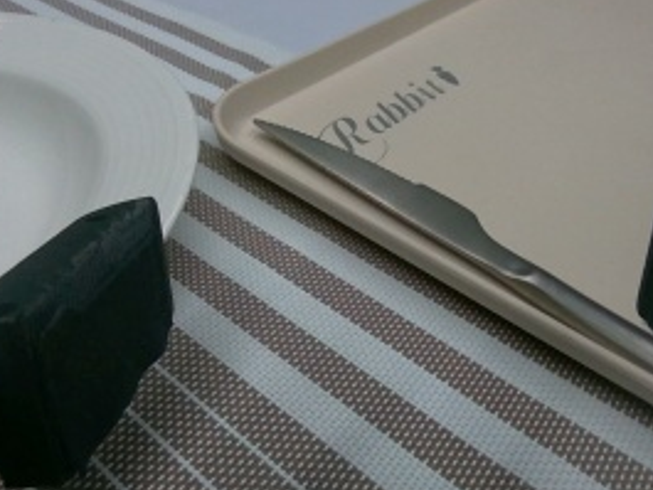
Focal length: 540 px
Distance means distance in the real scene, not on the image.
As the crow flies, the point at x=375, y=289 to the point at x=257, y=446 is 2.4 inches.
Of the point at x=449, y=309 and the point at x=486, y=139, the one nearer the lens is the point at x=449, y=309.
The distance between the lens and the point at x=375, y=289 is 6.6 inches.
The camera's distance to the point at x=558, y=210 comes out to 7.6 inches.
A straight line from the point at x=292, y=121 to the point at x=486, y=139 would be 3.3 inches long.
Of the point at x=257, y=446 and the point at x=292, y=121, the one in front from the camera's view is the point at x=257, y=446.
Looking through the camera, the point at x=617, y=373 is about 5.4 inches away.
